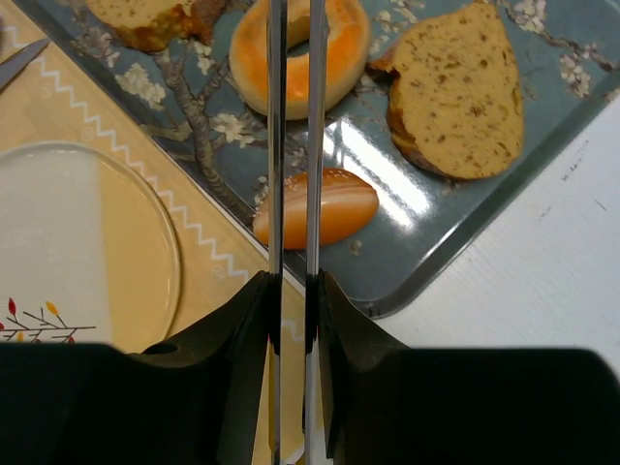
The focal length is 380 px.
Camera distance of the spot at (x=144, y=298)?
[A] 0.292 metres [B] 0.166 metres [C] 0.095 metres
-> A
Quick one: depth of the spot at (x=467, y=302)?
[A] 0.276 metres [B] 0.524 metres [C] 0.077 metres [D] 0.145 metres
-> A
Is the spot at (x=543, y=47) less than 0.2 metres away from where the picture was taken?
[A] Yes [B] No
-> B
